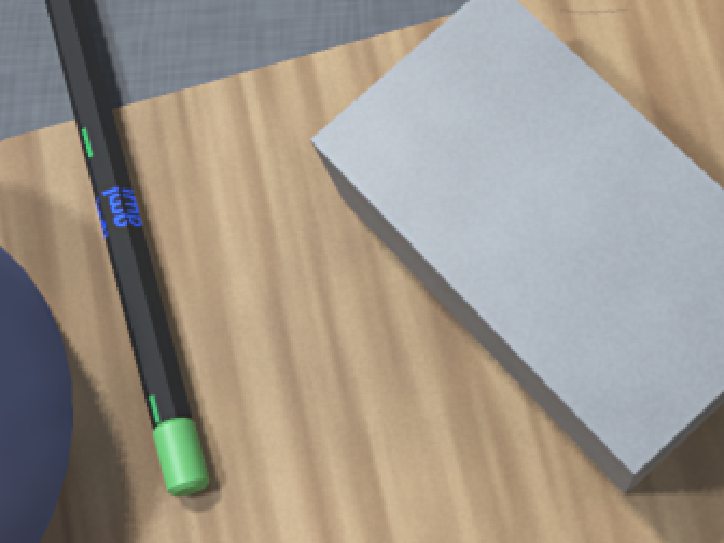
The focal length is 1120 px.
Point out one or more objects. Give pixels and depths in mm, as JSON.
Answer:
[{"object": "pencil", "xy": [121, 220], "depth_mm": 237}]

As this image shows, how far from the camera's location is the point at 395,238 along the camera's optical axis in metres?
0.212

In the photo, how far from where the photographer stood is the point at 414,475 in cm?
21.8

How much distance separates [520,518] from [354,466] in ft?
0.113

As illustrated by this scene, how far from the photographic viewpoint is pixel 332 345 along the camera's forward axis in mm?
229

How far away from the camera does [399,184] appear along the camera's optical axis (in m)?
0.204

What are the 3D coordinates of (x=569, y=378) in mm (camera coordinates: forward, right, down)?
(187, 35, 18)

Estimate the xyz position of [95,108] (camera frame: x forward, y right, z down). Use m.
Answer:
(0.247, -0.057, -0.035)

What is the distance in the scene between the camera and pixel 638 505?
208mm

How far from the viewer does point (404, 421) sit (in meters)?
0.222

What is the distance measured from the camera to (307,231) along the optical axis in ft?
0.780

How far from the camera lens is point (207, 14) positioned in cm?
26.1
